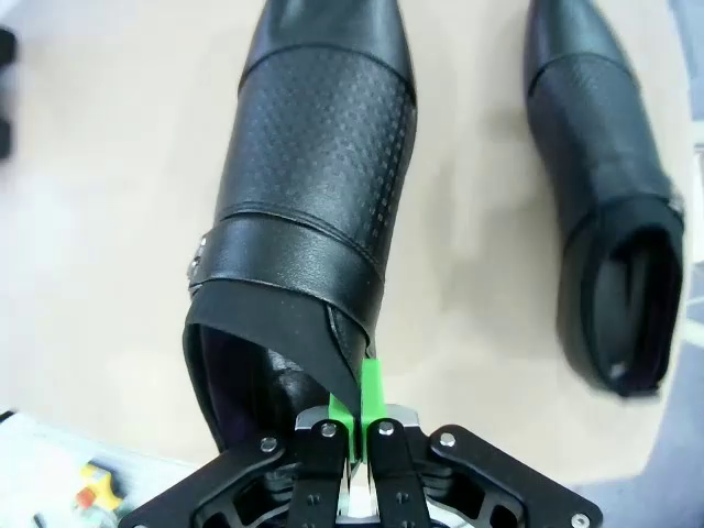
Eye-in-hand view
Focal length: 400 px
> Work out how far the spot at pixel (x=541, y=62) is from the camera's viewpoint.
19.6 cm
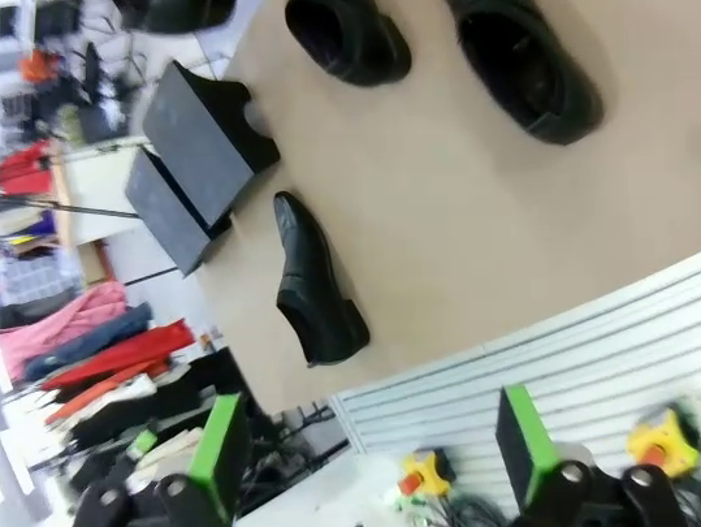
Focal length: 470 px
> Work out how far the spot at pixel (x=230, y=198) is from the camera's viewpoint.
75.7 cm
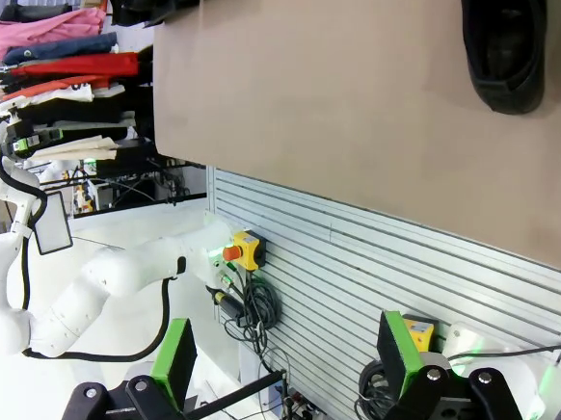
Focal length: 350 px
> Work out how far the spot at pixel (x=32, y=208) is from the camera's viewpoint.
75.8 cm
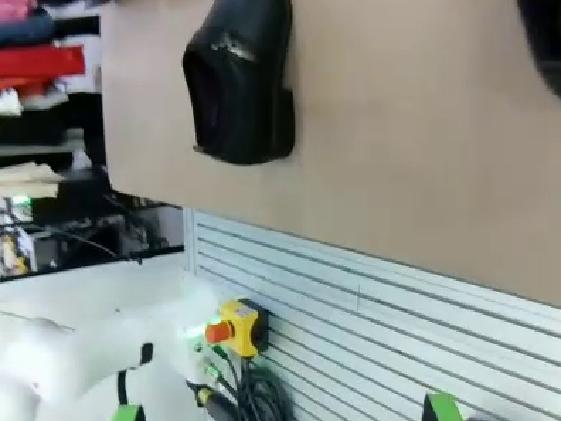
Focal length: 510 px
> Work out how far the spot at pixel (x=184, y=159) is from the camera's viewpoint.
75.5 cm
